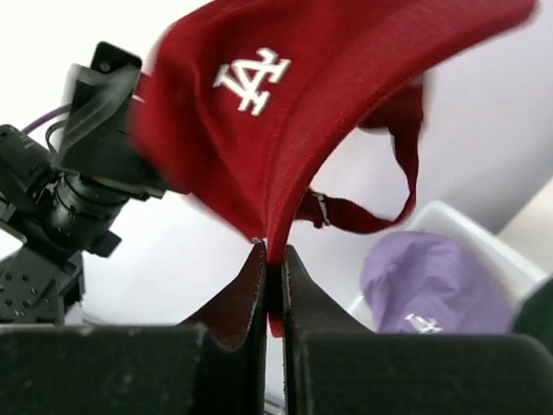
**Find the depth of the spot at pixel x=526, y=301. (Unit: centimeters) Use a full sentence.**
The spot at pixel x=526, y=301 lies at roughly 23.7 cm from the camera.

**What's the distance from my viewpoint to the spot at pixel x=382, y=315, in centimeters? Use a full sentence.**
The distance from the camera to the spot at pixel x=382, y=315 is 58.4 cm.

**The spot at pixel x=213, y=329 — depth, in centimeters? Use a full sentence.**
The range from the camera to the spot at pixel x=213, y=329 is 7.6 cm.

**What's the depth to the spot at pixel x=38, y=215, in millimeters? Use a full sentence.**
The distance between the lens and the spot at pixel x=38, y=215 is 337 mm.

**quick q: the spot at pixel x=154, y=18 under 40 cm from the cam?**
No.

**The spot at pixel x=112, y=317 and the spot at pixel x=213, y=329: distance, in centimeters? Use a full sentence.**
The real-world distance between the spot at pixel x=112, y=317 and the spot at pixel x=213, y=329 is approximately 78.3 cm.

